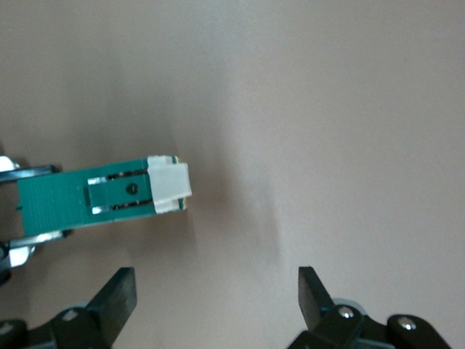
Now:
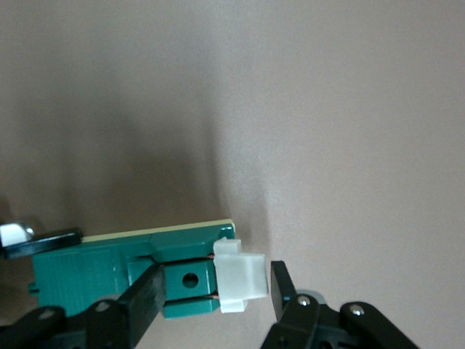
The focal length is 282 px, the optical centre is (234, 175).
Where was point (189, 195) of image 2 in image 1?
[144, 139]
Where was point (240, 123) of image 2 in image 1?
[183, 80]
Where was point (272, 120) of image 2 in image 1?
[209, 76]
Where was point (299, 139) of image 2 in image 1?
[233, 91]
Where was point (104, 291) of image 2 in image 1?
[71, 206]
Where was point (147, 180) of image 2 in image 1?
[110, 129]
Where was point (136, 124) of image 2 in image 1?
[100, 86]
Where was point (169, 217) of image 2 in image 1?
[129, 158]
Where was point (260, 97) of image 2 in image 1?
[198, 59]
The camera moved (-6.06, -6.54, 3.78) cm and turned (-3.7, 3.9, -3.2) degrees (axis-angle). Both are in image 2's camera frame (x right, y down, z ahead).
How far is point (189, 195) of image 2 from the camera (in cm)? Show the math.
Match in image 1: (144, 139)
Lens distortion: small
With the camera's turn undone = (144, 139) rotated by (3.7, -3.9, 3.2) degrees = (124, 113)
Disparity in y = 113 - 195 = -82 px
Pixels from centre = 113 - 175 = -62 px
Depth = (focal length × move down - pixels from centre × move ahead) / disparity = (282 × (-6.54) - (-62) × 3.78) / (-82) = (-1844.28 - (-234.36)) / (-82) = -1609.92 / (-82) = 19.6 cm
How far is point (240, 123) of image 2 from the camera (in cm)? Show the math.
Match in image 1: (183, 80)
Lens distortion: small
With the camera's turn undone = (183, 80) rotated by (3.7, -3.9, 3.2) degrees = (168, 54)
Disparity in x = 168 - 240 = -72 px
Pixels from centre = 168 - 234 = -66 px
Depth = (focal length × move right - pixels from centre × move ahead) / disparity = (282 × (-6.06) - (-66) × 3.78) / (-72) = (-1708.92 - (-249.48)) / (-72) = -1459.44 / (-72) = 20.3 cm
